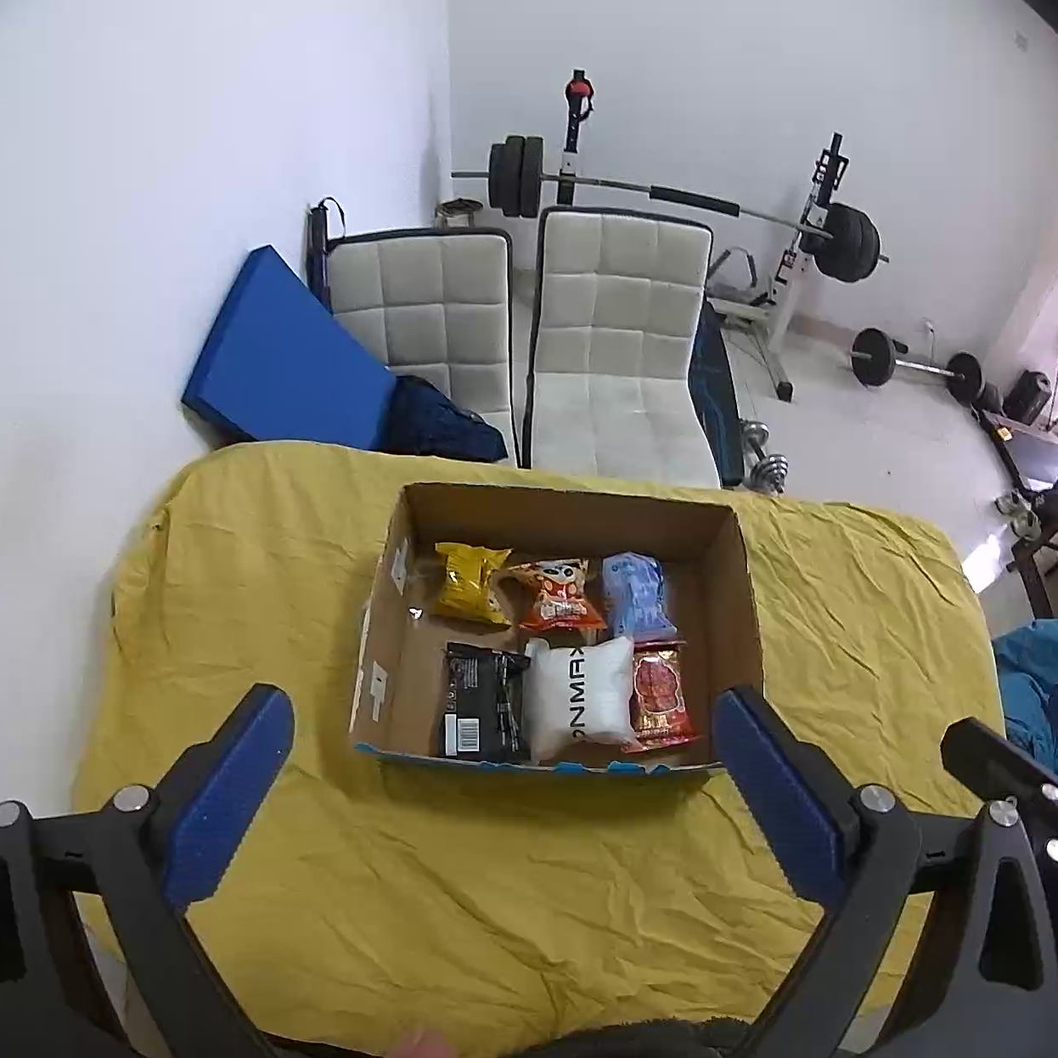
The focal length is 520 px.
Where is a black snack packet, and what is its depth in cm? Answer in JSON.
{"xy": [480, 727], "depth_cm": 44.0}
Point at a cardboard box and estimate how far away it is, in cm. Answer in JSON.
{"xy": [697, 538], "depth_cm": 51.5}
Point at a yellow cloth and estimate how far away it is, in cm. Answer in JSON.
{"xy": [385, 899], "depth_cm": 35.9}
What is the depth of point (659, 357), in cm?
115.9
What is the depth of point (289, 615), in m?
0.51
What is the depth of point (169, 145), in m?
0.41
